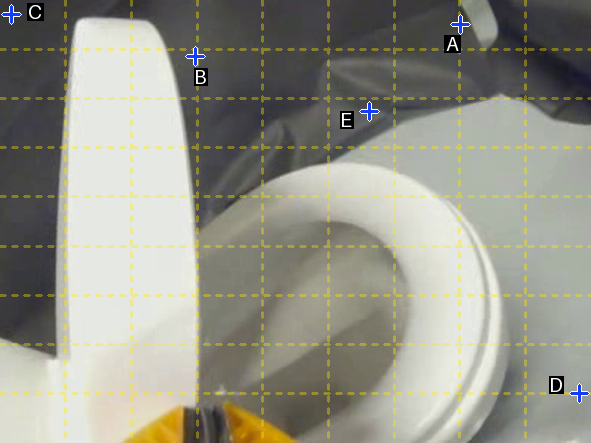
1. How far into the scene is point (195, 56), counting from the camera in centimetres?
About 91.0 cm.
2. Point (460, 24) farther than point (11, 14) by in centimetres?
About 29.9 cm.
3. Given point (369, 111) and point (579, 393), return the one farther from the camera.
Point (369, 111).
